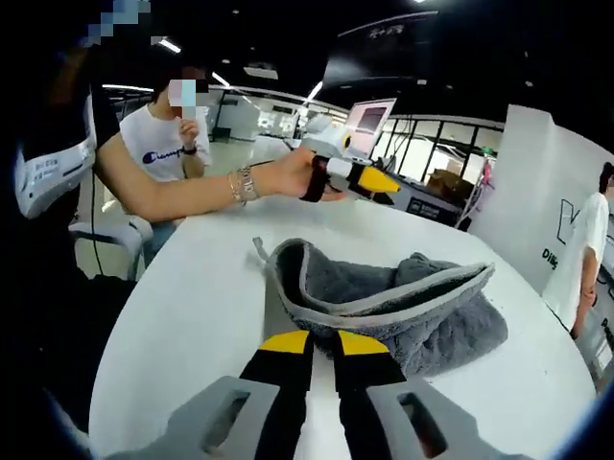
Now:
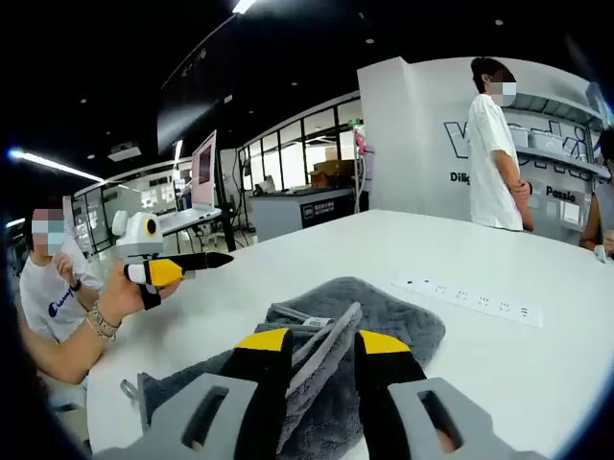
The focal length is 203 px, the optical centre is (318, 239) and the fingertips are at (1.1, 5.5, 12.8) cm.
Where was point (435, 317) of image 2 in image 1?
[506, 325]
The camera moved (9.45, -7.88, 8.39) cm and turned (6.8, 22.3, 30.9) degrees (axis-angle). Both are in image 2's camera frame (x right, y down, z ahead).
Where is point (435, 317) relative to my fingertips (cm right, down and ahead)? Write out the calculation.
In image 1: (506, 325)
Lens distortion: too large to triangulate
Depth ≈ 20.5 cm
Right of the camera ≈ 14.2 cm
Down from the camera ≈ 9.6 cm
From the fingertips = (right, down, depth) − fingertips = (14.2, 9.6, 20.5) − (1.1, 5.5, 12.8) = (13.1, 4.1, 7.7) cm
If I closed now, would that point be between the fingertips? no
